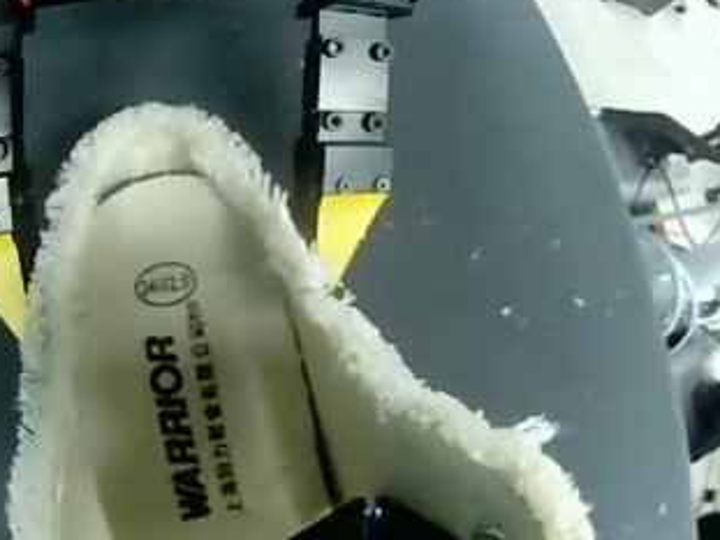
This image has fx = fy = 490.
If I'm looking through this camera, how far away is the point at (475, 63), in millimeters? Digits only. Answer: 233
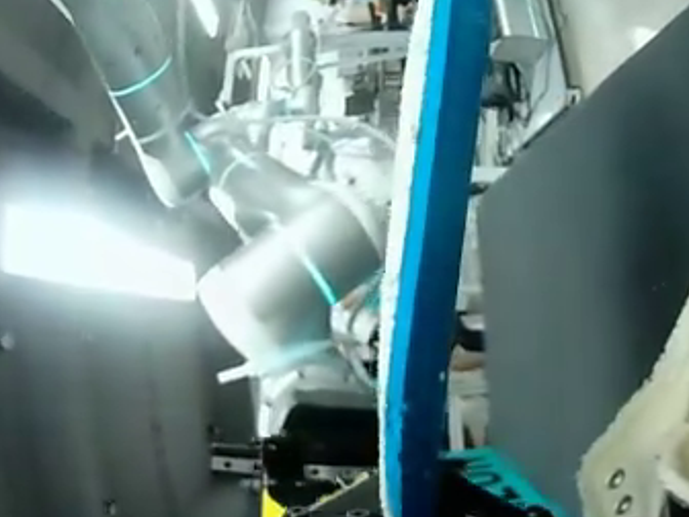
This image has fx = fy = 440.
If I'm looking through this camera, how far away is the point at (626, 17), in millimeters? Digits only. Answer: 1092
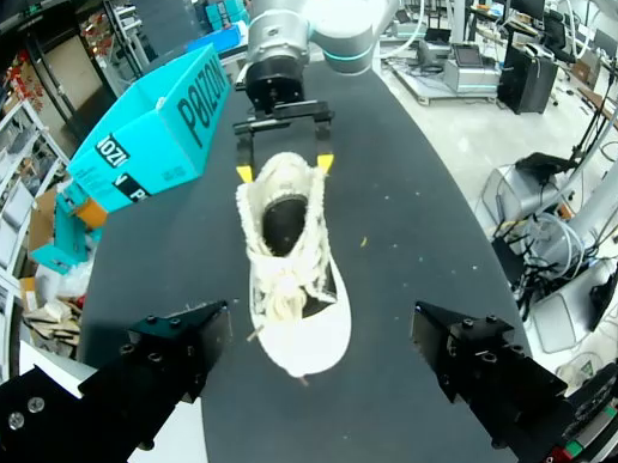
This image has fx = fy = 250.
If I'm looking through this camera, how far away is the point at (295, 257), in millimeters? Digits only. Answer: 203
